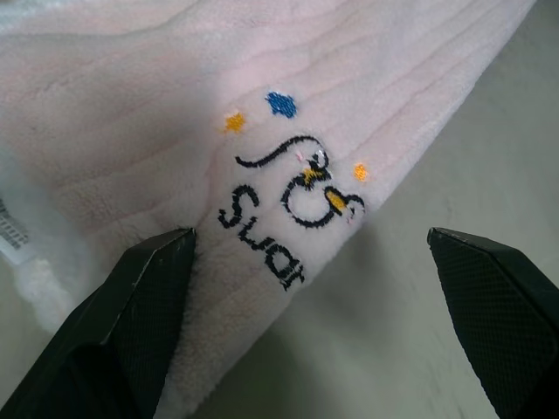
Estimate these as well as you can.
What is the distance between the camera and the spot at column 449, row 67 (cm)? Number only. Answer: 15.9
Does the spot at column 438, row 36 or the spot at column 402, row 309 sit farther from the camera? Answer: spot at column 438, row 36
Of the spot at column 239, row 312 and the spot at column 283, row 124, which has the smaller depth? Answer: spot at column 239, row 312
